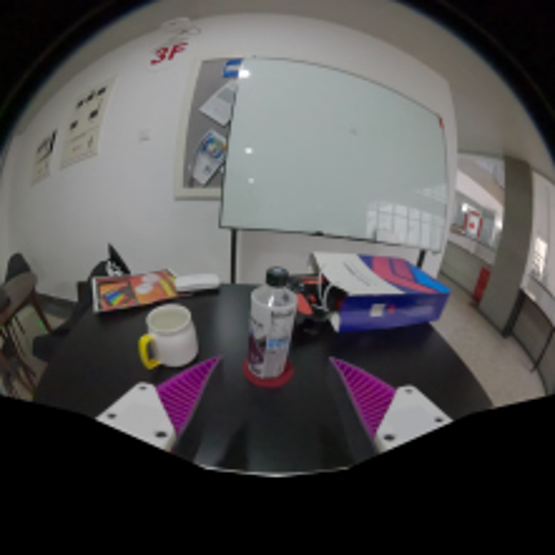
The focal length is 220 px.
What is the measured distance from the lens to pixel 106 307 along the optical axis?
43.4cm

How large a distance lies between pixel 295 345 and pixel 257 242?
3.194 feet

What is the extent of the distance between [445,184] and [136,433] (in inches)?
57.29

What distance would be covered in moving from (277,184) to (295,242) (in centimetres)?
55.0

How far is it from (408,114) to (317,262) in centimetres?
102.7

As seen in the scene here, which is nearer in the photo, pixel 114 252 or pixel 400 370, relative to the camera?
pixel 400 370

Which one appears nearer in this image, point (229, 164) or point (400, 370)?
point (400, 370)

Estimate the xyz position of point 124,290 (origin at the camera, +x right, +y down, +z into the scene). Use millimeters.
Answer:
(-453, 37, 533)

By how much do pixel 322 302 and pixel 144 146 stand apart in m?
1.393

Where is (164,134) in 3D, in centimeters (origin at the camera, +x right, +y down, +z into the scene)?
(-70.0, -88.9, 100.2)

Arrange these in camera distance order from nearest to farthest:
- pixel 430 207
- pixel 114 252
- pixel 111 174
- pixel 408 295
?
pixel 408 295
pixel 114 252
pixel 430 207
pixel 111 174

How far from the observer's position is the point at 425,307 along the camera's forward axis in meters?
0.527

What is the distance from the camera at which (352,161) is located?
829 mm

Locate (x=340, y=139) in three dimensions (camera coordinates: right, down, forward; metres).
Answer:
(0.274, -0.603, 0.791)

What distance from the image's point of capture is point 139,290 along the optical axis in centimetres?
55.2

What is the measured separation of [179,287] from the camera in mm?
557

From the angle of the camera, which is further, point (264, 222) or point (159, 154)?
point (159, 154)

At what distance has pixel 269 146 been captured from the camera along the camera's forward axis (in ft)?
2.568

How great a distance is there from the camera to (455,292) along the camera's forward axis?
2.885 metres

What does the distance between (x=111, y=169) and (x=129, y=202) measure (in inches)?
12.22

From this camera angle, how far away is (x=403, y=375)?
368mm

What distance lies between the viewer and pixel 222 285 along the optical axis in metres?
0.651

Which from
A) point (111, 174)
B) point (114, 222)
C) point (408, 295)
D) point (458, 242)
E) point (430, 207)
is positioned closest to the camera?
point (408, 295)
